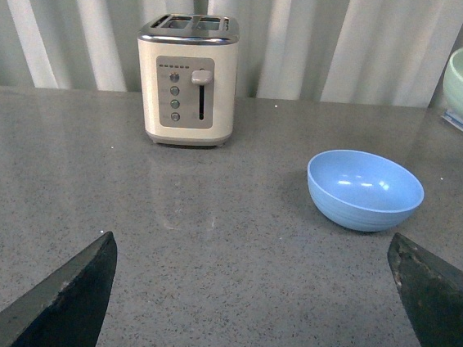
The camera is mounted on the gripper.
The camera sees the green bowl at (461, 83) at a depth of three hundred thirty-six millimetres.
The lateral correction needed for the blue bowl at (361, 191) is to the right.
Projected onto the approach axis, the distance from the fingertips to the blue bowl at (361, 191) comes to two hundred ninety-four millimetres.
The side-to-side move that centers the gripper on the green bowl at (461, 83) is two hundred forty-four millimetres right.
